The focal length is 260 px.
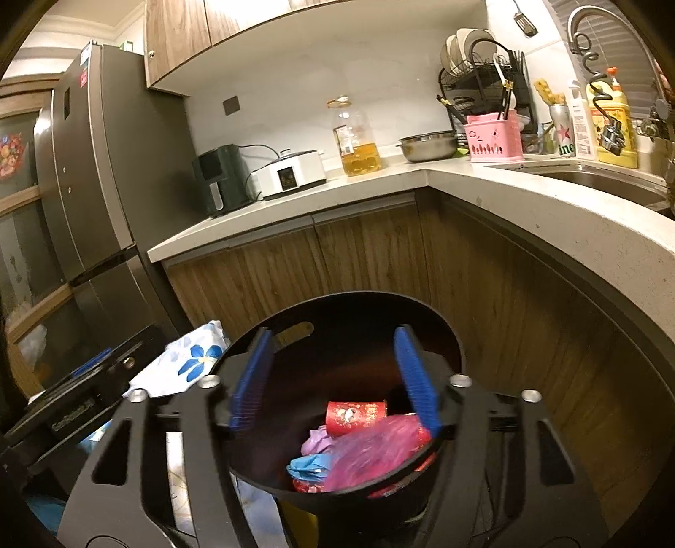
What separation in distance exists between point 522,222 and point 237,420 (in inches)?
12.06

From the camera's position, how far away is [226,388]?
77 mm

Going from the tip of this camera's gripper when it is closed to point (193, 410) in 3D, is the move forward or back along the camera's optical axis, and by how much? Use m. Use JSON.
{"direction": "back", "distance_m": 0.069}

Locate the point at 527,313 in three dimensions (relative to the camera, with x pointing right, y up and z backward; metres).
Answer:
(0.277, -0.066, -0.288)

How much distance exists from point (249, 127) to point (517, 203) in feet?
4.077

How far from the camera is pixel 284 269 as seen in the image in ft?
2.557

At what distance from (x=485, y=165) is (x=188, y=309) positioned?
1.075 m

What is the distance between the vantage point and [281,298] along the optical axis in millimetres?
820

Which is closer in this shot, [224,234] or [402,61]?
[224,234]

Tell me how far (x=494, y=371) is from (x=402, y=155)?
39.58 inches

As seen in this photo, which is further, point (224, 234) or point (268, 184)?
point (268, 184)

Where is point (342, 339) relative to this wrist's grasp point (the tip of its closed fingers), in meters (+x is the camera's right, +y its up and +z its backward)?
(0.009, -0.051, -0.181)

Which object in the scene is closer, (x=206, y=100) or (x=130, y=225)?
(x=130, y=225)

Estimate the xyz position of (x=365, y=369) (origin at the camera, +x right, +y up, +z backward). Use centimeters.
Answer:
(4.0, -13.1, -31.5)

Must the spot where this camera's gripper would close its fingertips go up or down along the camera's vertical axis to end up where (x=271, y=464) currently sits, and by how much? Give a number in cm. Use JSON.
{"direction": "down", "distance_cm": 18.4}

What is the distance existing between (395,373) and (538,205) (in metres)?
0.256

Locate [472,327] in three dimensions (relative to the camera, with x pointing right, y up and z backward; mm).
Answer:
(340, -145, -555)

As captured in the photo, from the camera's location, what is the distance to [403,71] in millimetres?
934

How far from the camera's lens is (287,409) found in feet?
0.957

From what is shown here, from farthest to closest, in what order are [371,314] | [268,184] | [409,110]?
1. [409,110]
2. [268,184]
3. [371,314]

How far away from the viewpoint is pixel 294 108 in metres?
1.053

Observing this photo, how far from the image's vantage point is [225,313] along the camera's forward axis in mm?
869

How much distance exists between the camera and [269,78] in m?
0.991

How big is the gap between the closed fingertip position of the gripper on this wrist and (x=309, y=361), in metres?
0.204

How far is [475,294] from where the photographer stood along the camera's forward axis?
512 mm

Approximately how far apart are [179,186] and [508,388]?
1.375 metres

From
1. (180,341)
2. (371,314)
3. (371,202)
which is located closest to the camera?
(371,314)
